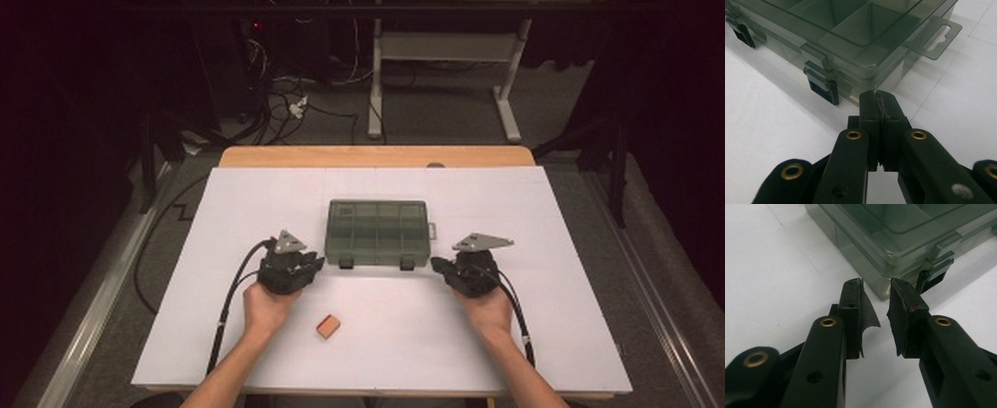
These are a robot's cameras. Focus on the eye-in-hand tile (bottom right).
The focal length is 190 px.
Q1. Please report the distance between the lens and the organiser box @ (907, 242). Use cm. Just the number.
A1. 10.1

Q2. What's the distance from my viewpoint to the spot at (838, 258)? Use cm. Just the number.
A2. 15.7

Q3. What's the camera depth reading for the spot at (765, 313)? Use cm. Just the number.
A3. 13.0

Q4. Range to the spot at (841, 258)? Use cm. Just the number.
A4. 15.8

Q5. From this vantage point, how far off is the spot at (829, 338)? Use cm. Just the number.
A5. 6.7

